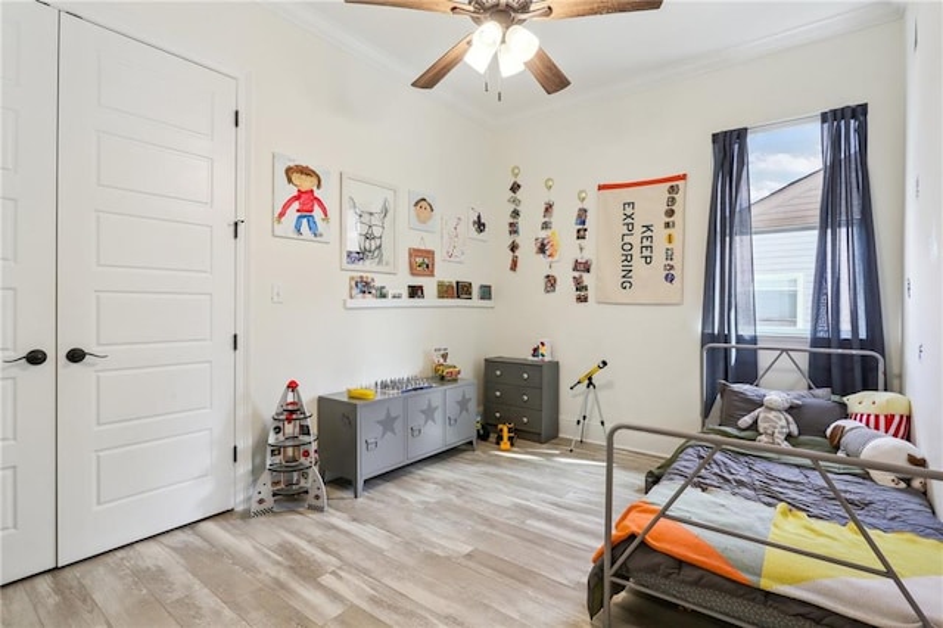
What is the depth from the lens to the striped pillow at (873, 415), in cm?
258.6
